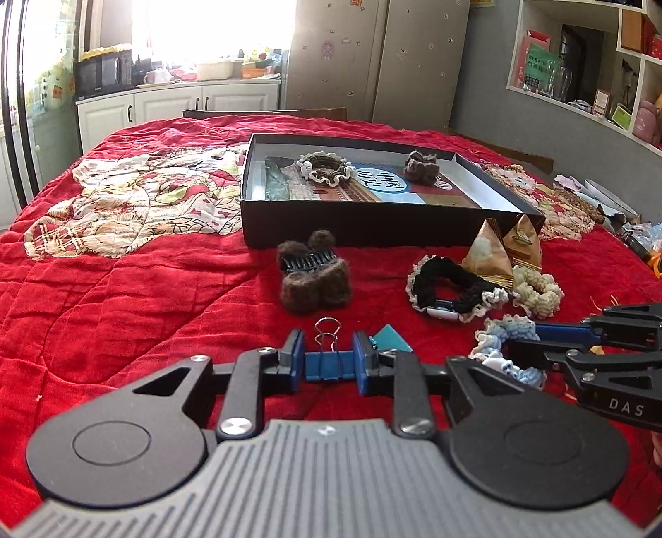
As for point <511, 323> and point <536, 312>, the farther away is point <536, 312>.
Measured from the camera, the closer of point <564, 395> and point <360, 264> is point <564, 395>.
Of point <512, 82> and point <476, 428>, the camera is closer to point <476, 428>.
